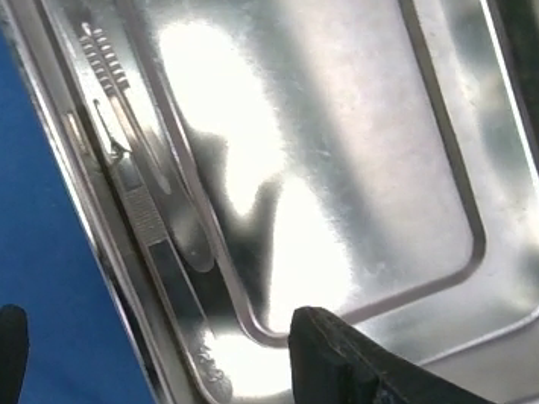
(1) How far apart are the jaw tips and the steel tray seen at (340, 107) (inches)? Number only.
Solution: 4.3
